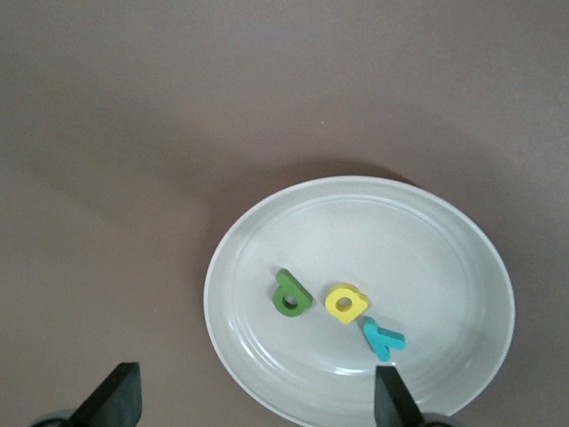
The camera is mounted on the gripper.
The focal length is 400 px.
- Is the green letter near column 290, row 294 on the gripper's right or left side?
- Right
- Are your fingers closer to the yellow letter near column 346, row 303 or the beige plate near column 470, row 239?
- The yellow letter
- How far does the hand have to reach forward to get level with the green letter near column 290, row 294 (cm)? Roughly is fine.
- Around 11 centimeters
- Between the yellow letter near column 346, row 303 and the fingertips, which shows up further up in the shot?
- The yellow letter near column 346, row 303
